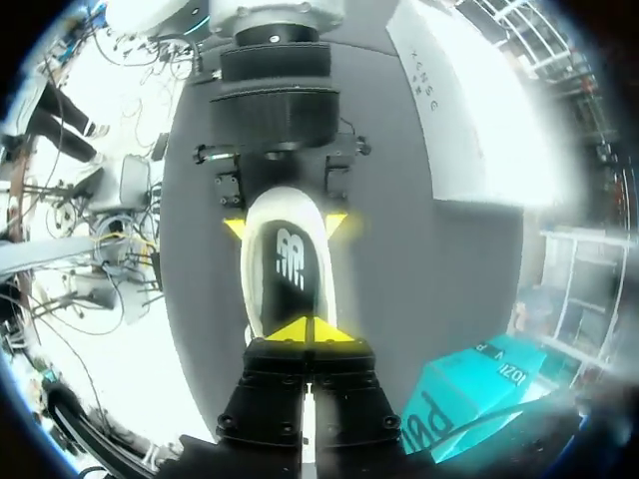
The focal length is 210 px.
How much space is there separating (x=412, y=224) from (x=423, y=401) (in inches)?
12.55

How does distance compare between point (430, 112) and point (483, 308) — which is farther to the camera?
point (483, 308)

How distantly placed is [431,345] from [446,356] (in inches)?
2.42

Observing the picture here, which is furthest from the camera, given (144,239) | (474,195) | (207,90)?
(144,239)

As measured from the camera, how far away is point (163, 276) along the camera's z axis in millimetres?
228

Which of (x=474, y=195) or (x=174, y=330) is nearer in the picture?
(x=474, y=195)

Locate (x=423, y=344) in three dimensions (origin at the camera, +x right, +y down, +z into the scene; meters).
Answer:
(0.184, 0.173, 0.285)

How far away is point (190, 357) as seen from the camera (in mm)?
240

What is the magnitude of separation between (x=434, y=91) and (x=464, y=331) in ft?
1.36

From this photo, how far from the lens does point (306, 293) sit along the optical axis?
20.6cm

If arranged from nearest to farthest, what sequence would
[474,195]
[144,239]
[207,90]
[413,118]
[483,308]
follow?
1. [474,195]
2. [207,90]
3. [413,118]
4. [483,308]
5. [144,239]

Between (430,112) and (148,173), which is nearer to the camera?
(430,112)

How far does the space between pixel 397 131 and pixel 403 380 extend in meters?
0.41

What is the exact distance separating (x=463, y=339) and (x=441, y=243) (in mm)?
217

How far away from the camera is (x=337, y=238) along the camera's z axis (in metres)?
0.25

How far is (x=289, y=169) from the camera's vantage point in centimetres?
23.9

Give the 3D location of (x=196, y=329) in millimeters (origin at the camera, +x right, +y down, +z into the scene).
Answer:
(-160, 122, 238)

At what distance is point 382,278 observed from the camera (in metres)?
0.26

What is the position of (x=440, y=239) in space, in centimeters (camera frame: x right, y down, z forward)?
(19.0, -0.1, 27.2)

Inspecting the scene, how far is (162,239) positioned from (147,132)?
3.920 ft

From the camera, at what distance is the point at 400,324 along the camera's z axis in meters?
0.27

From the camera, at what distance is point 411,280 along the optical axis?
27.0 centimetres

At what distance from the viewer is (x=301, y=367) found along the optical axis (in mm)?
72
